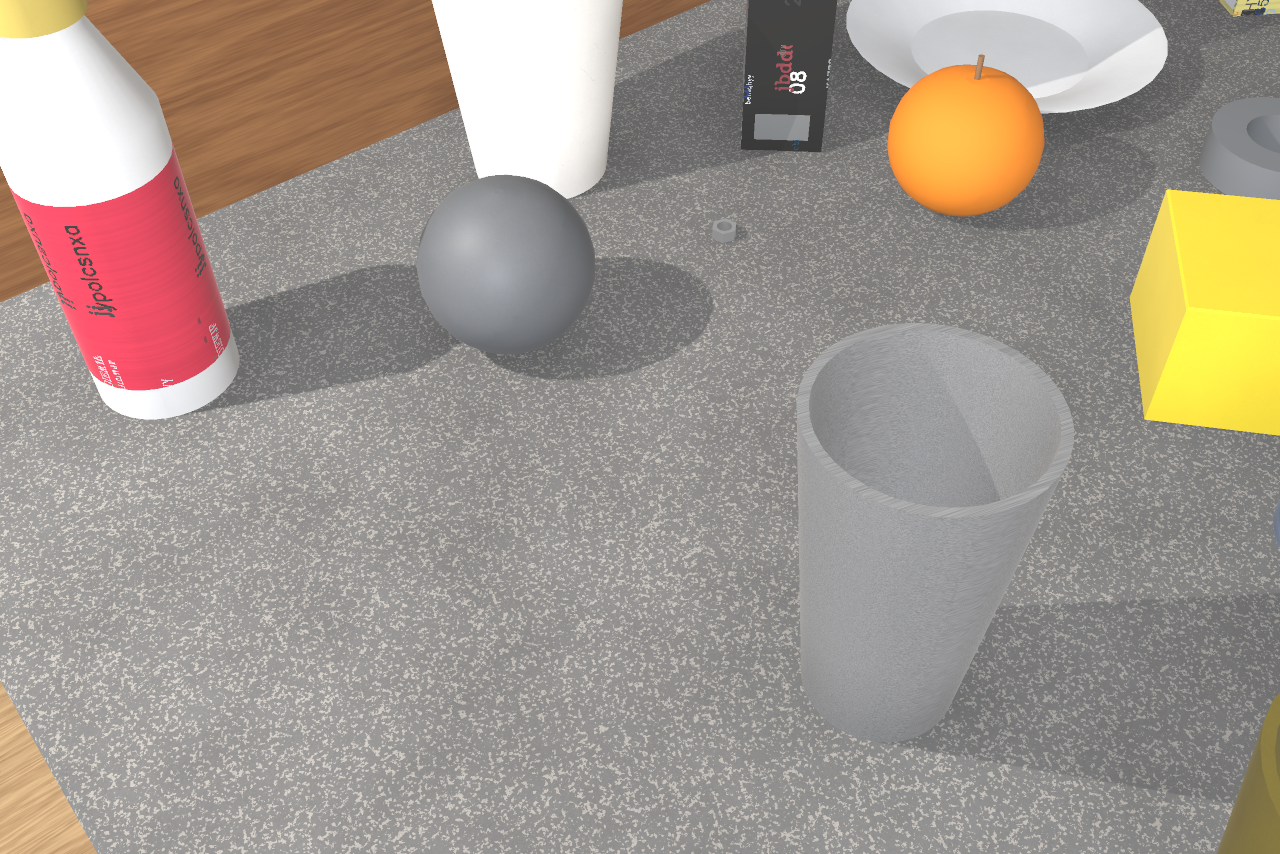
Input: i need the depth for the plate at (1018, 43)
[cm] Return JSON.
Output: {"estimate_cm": 65.0}
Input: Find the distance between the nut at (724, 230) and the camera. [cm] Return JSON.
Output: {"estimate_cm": 55.1}
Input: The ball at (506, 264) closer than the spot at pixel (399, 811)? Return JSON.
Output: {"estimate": false}
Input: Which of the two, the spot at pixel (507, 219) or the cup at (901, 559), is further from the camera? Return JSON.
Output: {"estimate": "spot at pixel (507, 219)"}
